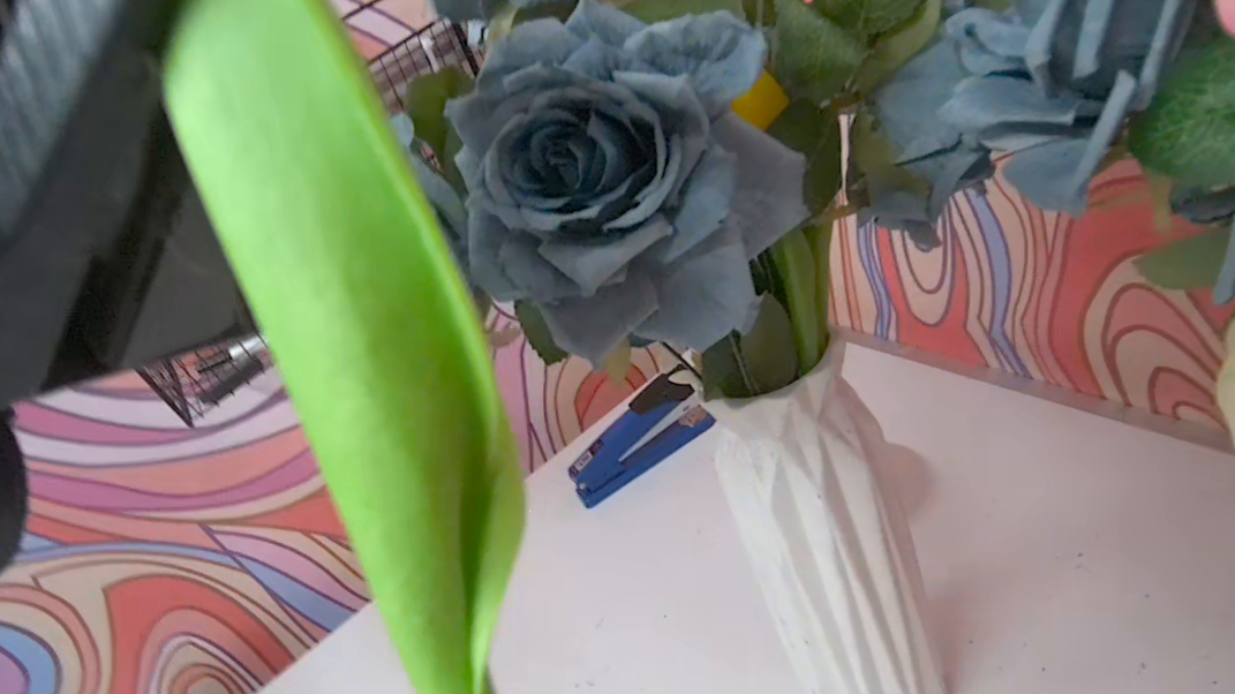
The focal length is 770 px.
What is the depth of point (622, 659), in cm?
57.8
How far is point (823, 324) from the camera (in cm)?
32.7
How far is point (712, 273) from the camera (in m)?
0.218
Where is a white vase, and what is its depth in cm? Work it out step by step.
Position in the image: (831, 564)
Edges: (758, 588), (910, 536)
Size in the image = sqrt((910 - 758)**2 + (588 - 536)**2) = 161 px
Actual size ~ 7.7 cm
Depth = focal length * actual size / size in the image = 770 * 7.7 / 161 = 36.8 cm
